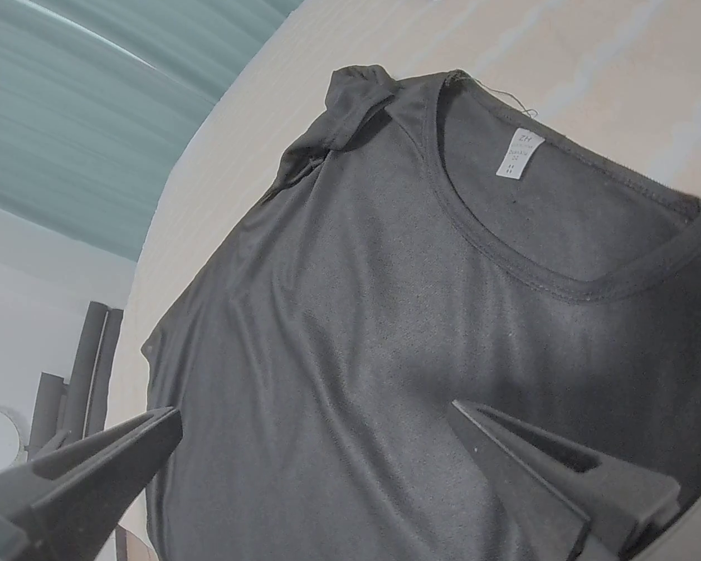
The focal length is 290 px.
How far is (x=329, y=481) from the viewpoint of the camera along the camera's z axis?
6.36 inches

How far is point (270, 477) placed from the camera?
0.622ft

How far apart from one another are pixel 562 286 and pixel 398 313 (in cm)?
9.0

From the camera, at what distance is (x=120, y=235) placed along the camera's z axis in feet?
6.144

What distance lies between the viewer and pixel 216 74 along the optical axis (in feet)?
3.803

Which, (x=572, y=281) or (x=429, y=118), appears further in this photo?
(x=429, y=118)

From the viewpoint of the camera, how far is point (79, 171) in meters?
1.317

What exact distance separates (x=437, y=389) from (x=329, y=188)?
7.33 inches

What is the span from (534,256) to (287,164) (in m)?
0.242

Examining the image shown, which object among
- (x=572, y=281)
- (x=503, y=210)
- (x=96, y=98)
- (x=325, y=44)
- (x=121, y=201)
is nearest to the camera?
(x=572, y=281)

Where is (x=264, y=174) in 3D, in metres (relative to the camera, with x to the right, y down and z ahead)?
(-0.114, -0.144, 0.366)

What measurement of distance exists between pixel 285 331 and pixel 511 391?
0.550 ft

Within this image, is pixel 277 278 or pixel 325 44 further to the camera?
pixel 325 44

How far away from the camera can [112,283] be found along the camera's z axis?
189.3 cm

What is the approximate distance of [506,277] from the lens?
0.139 metres

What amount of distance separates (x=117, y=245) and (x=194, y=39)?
179.9cm

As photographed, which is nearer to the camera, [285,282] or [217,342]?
[285,282]

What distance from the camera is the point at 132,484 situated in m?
0.054

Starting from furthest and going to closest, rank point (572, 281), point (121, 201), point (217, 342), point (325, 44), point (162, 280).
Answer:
1. point (121, 201)
2. point (162, 280)
3. point (325, 44)
4. point (217, 342)
5. point (572, 281)

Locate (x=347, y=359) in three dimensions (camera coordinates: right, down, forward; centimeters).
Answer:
(-0.1, 5.1, 18.5)

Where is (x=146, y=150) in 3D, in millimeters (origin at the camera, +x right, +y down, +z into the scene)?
(-1224, -795, 1381)

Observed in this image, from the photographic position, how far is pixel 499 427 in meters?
0.075

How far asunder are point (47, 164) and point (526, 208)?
2.404 meters
